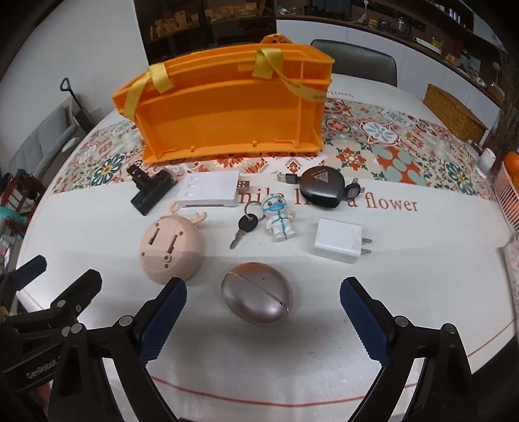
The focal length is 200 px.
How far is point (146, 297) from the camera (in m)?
0.179
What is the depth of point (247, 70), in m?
0.172
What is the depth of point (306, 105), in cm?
21.2
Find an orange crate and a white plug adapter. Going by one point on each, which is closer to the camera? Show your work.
Orange crate: at (227, 107), depth ≈ 22.1 cm
White plug adapter: at (339, 240), depth ≈ 18.0 cm
Depths: 18.0 < 22.1
Answer: white plug adapter
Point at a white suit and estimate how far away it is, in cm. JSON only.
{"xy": [279, 221], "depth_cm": 20.0}
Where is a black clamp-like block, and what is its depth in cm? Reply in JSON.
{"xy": [152, 190], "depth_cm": 23.3}
